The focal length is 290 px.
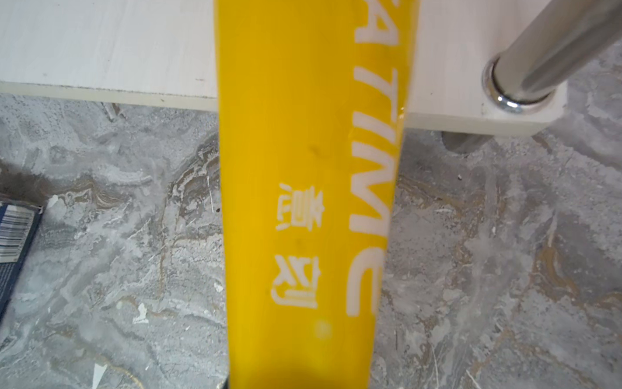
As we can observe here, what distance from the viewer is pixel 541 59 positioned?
0.122 metres

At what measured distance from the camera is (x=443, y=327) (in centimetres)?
19.2

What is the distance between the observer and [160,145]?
0.728 feet

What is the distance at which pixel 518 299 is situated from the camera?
0.631 ft

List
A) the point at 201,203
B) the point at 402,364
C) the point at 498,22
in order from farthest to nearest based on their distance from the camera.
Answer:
the point at 201,203, the point at 402,364, the point at 498,22

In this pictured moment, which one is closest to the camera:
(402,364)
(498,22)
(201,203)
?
(498,22)

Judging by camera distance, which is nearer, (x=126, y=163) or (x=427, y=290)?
(x=427, y=290)

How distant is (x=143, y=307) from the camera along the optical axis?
20.0cm

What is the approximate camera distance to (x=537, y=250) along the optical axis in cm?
19.7

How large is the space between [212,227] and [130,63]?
0.110 meters

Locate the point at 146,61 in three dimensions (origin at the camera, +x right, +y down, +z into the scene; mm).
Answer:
(-97, -74, 163)

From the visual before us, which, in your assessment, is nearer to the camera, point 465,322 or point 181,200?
point 465,322

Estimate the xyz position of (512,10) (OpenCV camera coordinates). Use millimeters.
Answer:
(99, -86, 153)

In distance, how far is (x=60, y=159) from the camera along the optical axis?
225 millimetres

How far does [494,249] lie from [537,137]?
77 mm

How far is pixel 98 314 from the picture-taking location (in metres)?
0.200

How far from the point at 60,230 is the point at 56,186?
0.114 feet

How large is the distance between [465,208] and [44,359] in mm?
312

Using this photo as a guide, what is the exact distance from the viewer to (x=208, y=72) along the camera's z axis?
0.522 ft

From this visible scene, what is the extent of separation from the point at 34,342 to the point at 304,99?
27.3 centimetres

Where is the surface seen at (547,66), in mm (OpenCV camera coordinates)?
(91, -47, 122)

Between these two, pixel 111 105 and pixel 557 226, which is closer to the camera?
pixel 557 226

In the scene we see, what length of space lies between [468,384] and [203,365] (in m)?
0.165
